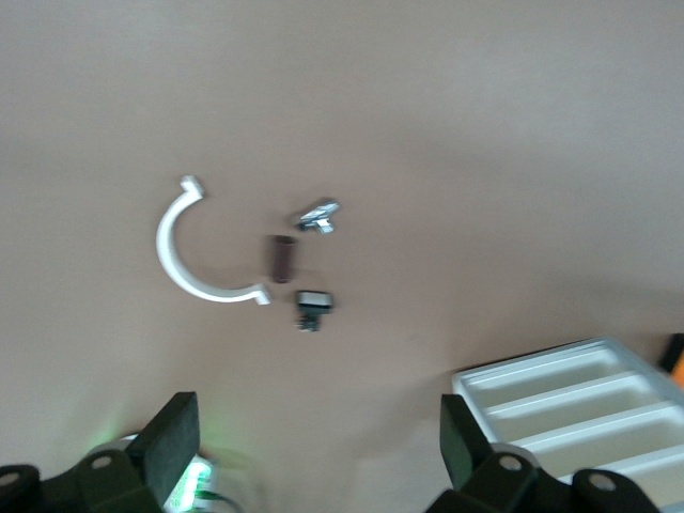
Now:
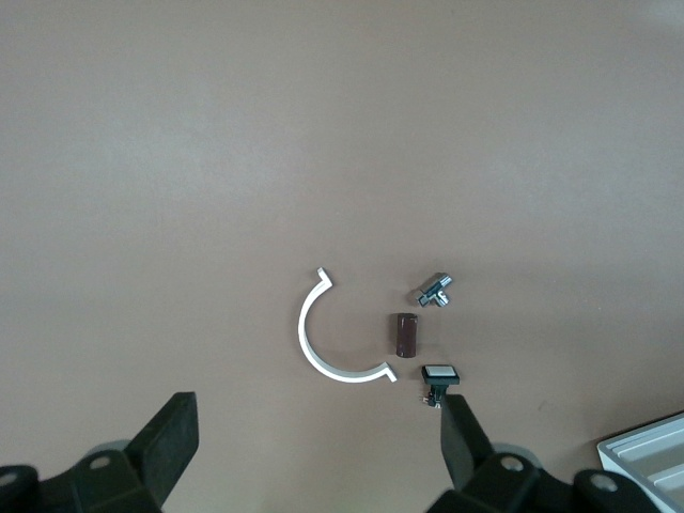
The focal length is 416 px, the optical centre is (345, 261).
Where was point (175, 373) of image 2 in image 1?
[16, 272]
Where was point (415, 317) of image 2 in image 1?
[293, 242]
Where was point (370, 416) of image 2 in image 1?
[239, 333]
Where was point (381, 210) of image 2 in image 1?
[265, 115]
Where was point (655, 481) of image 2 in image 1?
[494, 411]
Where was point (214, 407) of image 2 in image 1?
[66, 311]
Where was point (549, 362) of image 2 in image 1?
[426, 300]
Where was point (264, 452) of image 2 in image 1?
[125, 357]
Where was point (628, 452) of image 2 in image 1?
[479, 384]
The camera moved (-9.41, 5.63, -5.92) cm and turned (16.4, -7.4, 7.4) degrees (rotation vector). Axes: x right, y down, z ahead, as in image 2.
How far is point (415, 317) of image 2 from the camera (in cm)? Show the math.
Match in image 1: (293, 242)
Lens distortion: small
Corrected for the turn = (293, 242) rotated by (-16.4, 7.4, -7.4) degrees = (352, 366)
Shift in x = 352 - 415 = -63 px
Pixels from centre = 352 - 345 = 7 px
Depth = (focal length * move right - pixels from centre * move ahead) / shift = (416 * (-9.41) - 7 * (-5.92)) / (-63) = (-3914.56 - (-41.44)) / (-63) = -3873.12 / (-63) = 61.5 cm
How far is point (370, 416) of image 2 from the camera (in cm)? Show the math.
Match in image 1: (239, 333)
Lens distortion: small
Corrected for the turn = (239, 333) rotated by (-16.4, 7.4, -7.4) degrees = (306, 473)
Shift in x = 306 - 370 = -64 px
Pixels from centre = 306 - 345 = -39 px
Depth = (focal length * move right - pixels from centre * move ahead) / shift = (416 * (-9.41) - (-39) * (-5.92)) / (-64) = (-3914.56 - 230.88) / (-64) = -4145.44 / (-64) = 64.8 cm
